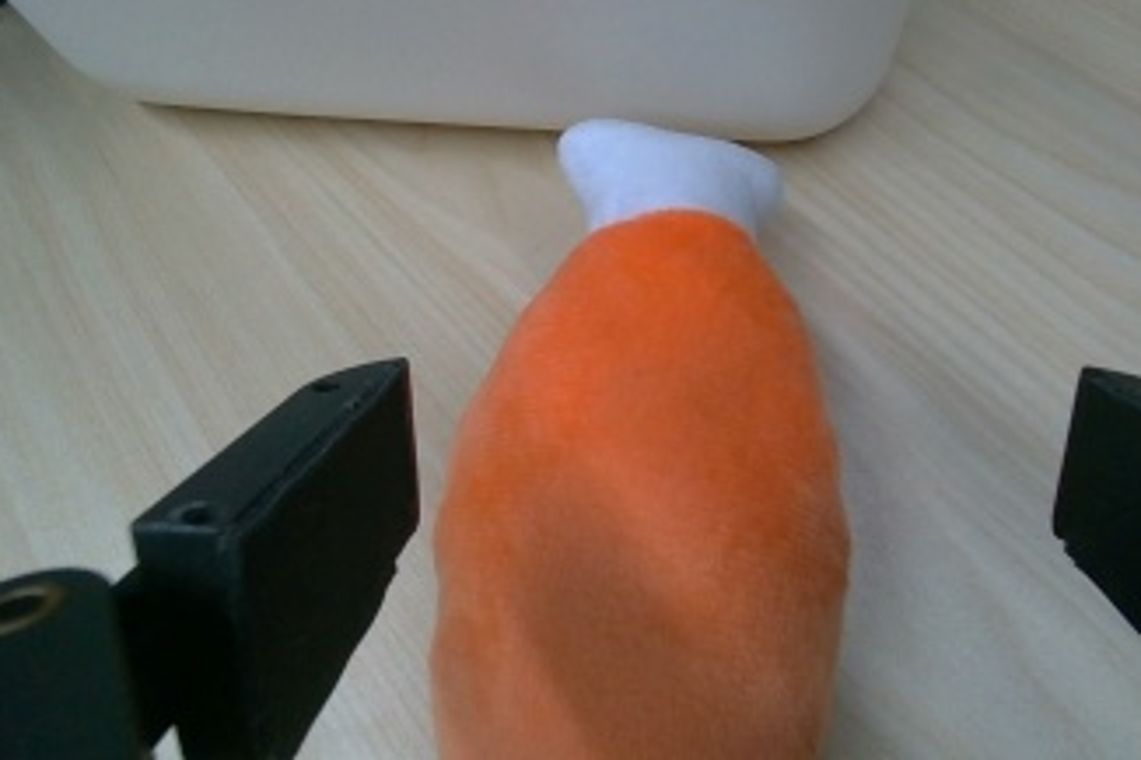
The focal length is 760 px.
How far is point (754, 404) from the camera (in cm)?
12.8
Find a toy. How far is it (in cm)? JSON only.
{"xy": [656, 446], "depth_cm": 12.0}
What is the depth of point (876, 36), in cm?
18.4
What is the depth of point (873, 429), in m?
0.176
